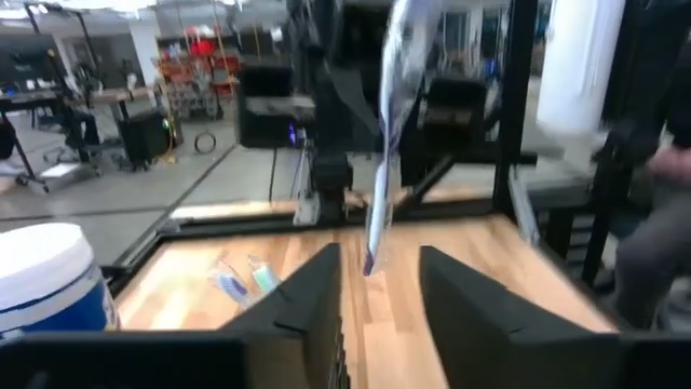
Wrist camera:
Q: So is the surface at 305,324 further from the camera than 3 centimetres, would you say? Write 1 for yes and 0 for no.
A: 1
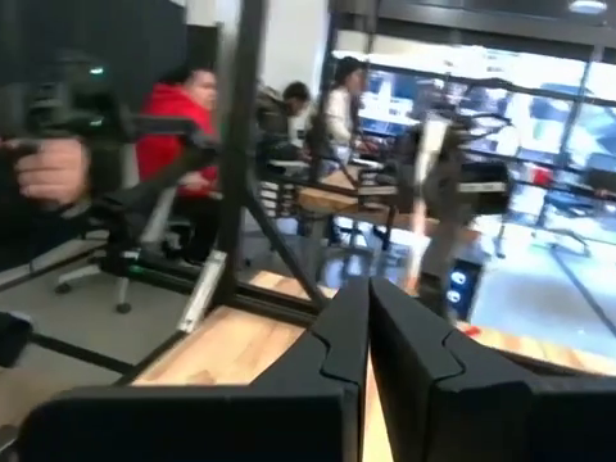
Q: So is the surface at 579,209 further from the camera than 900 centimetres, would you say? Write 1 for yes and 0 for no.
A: 0
